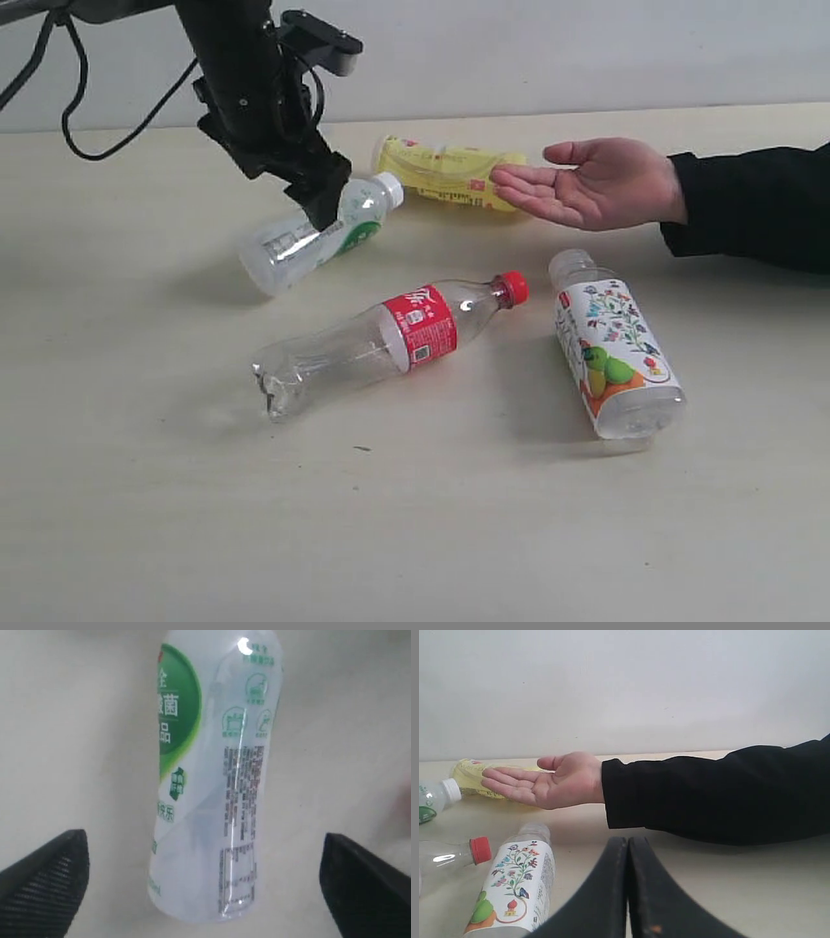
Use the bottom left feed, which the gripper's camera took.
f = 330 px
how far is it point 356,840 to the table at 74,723 Around 19.7 cm, point to point.
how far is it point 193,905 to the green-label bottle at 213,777 Around 6.2 cm, point to point.
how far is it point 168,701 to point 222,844 Around 7.1 cm, point to point.
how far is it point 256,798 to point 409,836 Around 11.6 cm, point to point.
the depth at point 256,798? The depth is 16.0 cm.
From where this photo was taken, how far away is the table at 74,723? 21.5 cm or so.
